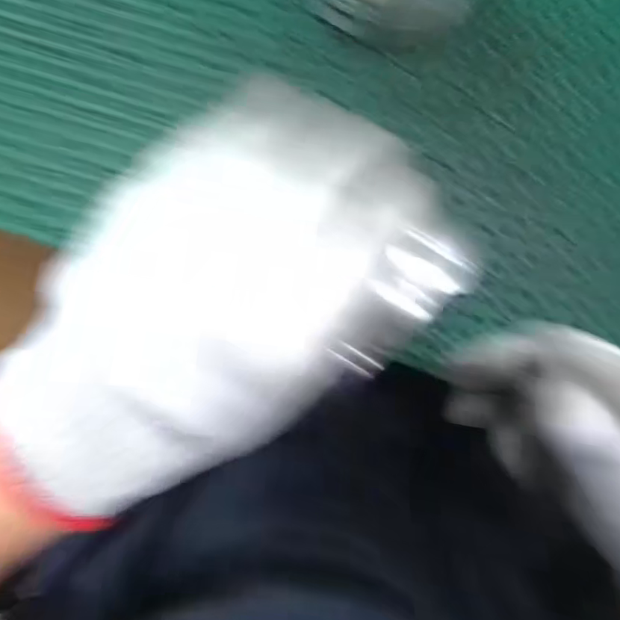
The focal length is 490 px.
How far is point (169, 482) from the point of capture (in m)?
0.170

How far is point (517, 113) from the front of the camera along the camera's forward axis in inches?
11.42

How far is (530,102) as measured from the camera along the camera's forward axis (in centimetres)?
29.2

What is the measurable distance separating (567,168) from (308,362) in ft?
0.783

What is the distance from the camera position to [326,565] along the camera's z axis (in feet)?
1.020

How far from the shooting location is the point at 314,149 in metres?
0.146

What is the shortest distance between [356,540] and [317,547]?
24mm

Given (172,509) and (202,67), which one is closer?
(202,67)

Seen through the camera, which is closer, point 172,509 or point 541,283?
point 541,283

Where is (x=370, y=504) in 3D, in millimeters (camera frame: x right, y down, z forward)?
(38, 123, 344)

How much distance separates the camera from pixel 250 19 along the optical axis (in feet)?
0.917

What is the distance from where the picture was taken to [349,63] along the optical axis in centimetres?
28.6

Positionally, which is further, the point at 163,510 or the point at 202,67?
the point at 163,510

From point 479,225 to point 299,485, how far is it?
0.210 metres

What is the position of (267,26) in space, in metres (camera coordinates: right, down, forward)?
(-0.027, -0.177, 0.280)

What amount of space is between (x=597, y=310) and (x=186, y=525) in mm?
274

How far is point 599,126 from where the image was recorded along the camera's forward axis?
29.7cm

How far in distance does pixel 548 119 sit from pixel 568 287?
4.03 inches

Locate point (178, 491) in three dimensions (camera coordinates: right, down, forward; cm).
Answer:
(-8.6, 11.4, 33.1)

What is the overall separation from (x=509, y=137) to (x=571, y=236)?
69 millimetres

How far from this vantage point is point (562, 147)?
0.293 m
